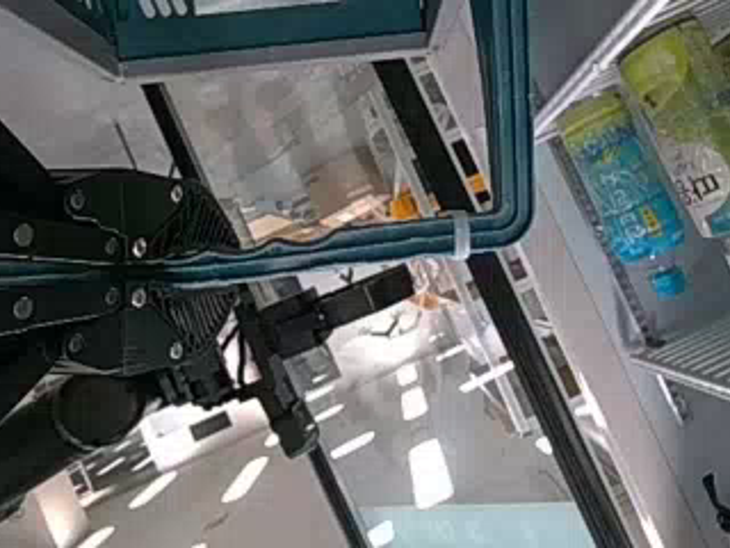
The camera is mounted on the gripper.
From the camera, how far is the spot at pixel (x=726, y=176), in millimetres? 309 millimetres.
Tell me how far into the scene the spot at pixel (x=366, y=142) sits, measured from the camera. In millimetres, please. 749 millimetres.
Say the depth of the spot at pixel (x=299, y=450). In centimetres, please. 49.8 centimetres.
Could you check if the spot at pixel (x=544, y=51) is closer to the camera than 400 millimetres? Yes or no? No.
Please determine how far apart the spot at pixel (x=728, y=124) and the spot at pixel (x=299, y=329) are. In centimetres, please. 36.9 centimetres.
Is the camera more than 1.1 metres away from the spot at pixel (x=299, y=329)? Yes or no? No.
